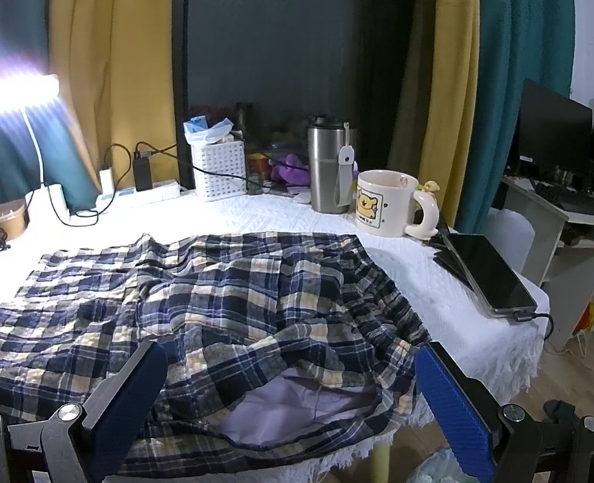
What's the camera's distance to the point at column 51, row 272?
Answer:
36.5 centimeters
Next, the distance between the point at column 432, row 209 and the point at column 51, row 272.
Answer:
56.9 centimeters
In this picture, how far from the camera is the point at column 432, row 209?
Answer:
43.6 centimeters
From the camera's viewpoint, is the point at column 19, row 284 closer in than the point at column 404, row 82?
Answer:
Yes
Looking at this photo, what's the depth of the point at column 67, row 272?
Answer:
36.7 centimeters
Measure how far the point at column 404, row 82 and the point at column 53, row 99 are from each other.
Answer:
82.9 centimeters
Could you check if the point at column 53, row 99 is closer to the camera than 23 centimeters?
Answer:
No
